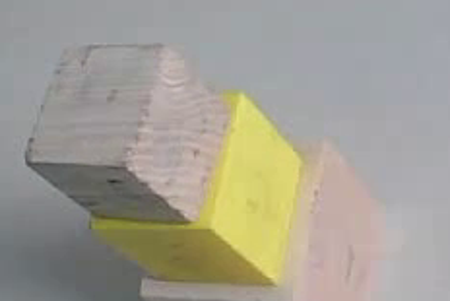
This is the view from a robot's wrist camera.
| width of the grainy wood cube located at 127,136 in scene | 67 mm |
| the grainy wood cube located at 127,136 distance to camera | 327 mm |
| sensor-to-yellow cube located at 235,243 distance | 371 mm |
